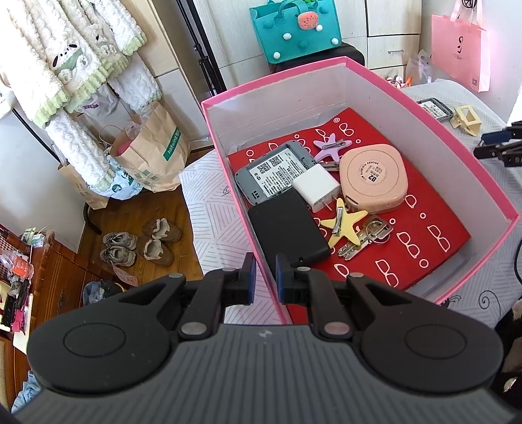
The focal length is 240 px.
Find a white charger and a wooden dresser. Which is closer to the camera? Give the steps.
White charger: at (316, 186), depth ≈ 26.7 cm
Wooden dresser: at (62, 273), depth ≈ 64.2 cm
Depths: 26.7 < 64.2
Closer: white charger
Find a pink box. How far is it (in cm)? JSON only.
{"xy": [290, 100], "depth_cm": 30.4}
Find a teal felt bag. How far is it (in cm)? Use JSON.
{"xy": [290, 30], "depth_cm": 67.1}
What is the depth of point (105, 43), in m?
0.599
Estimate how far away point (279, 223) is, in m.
0.254
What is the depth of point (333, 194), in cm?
26.0
